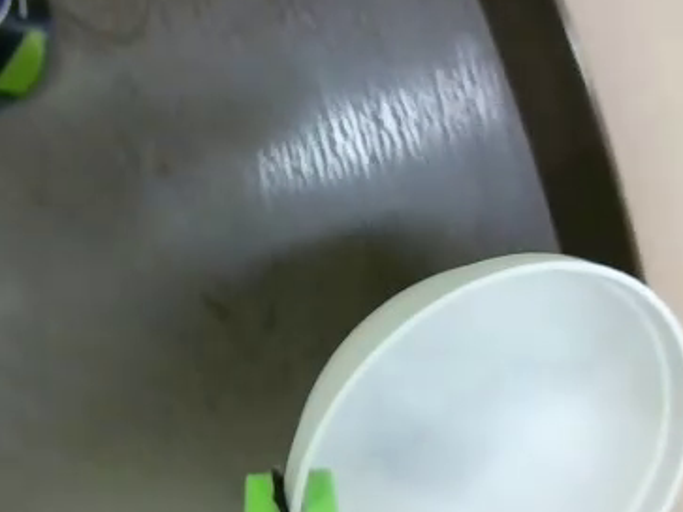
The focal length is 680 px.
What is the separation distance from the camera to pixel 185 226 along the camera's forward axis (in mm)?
212

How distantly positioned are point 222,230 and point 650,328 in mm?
130

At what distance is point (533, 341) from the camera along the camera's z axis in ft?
0.524

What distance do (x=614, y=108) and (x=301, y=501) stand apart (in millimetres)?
198

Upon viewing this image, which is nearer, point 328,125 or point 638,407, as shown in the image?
point 638,407

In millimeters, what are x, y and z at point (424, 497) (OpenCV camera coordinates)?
(23, 62, 169)

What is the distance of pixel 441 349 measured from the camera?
155 millimetres

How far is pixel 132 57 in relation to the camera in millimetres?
198

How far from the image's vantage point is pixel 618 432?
17.1cm

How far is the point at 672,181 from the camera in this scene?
26.3cm

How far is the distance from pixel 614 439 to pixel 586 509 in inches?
0.84

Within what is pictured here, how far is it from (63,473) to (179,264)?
0.089 m

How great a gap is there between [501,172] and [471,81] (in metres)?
0.033

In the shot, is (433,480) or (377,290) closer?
(433,480)

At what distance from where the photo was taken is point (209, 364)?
0.224 metres

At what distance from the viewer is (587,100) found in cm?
24.3

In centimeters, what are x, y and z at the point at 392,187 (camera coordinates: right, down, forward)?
(1.7, -2.3, 22.6)

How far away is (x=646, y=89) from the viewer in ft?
0.828

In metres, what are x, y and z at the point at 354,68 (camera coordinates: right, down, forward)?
(0.005, -0.060, 0.214)

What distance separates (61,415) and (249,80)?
130 millimetres

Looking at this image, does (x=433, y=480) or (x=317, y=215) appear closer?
(x=433, y=480)
